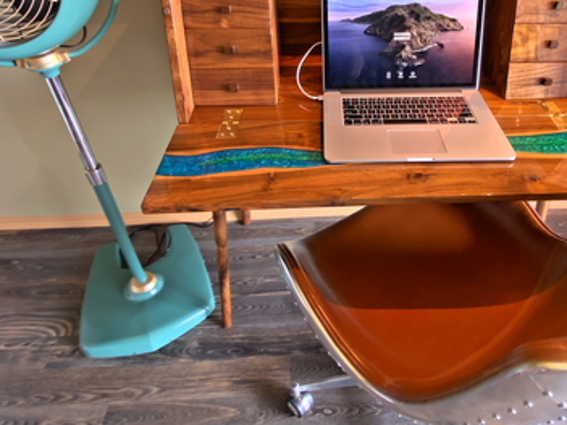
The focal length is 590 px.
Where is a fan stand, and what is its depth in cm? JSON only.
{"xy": [146, 290], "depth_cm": 143.9}
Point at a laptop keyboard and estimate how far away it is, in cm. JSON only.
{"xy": [406, 110], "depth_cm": 115.3}
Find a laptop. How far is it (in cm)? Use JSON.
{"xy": [406, 73], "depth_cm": 119.3}
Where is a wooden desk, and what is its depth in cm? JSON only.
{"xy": [307, 180], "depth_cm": 100.7}
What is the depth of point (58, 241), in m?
1.65
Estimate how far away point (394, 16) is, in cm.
116.0
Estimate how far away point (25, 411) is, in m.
1.25
